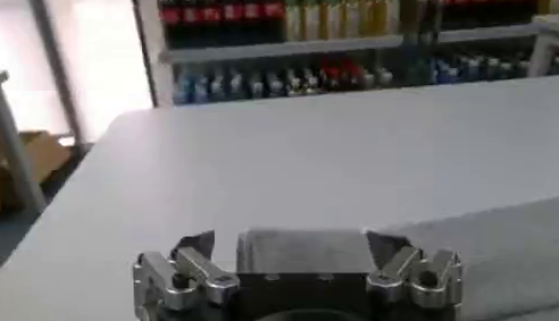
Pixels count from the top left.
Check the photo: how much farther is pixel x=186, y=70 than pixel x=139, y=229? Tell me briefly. Pixel x=186, y=70 is more remote from the camera than pixel x=139, y=229 by 1.21m.
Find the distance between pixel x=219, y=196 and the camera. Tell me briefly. In camera coordinates, pixel x=219, y=196 has a depth of 0.40m.
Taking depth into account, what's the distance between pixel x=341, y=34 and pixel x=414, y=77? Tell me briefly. Pixel x=414, y=77 lies at a distance from pixel x=341, y=34 of about 0.31m.
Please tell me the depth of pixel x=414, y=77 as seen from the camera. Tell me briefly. The distance from the camera to pixel x=414, y=77 is 1.37m.
